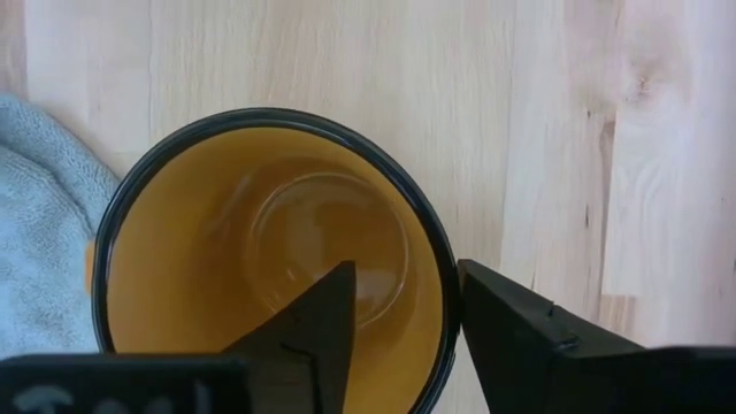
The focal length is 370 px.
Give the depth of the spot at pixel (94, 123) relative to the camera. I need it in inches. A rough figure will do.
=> ~10 inches.
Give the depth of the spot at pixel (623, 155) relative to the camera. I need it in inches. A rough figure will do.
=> ~9 inches.
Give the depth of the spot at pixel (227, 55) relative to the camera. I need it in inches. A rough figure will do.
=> ~10 inches.
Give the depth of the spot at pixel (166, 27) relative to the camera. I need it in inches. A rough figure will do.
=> ~10 inches.
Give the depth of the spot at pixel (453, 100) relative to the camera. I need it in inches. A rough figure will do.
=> ~10 inches.
